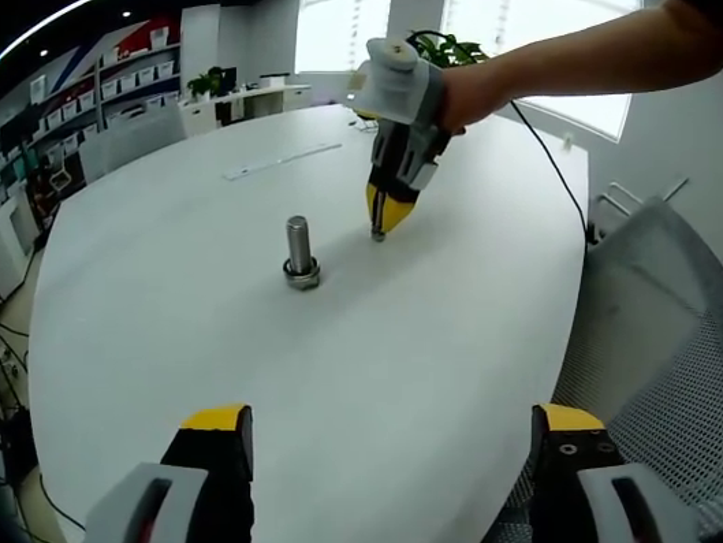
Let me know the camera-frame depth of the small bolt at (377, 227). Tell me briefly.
It's about 326 millimeters away.
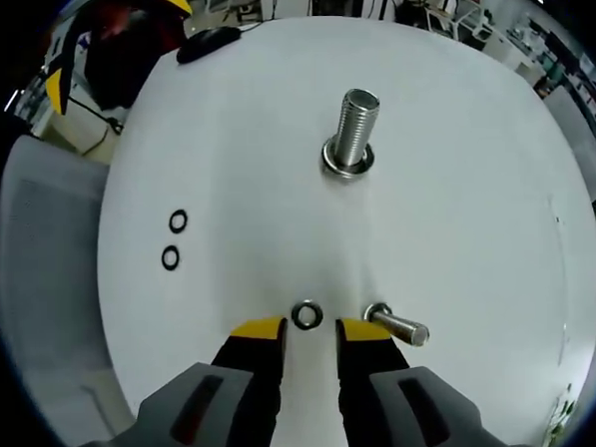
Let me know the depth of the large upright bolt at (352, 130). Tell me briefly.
It's about 103 millimeters away.
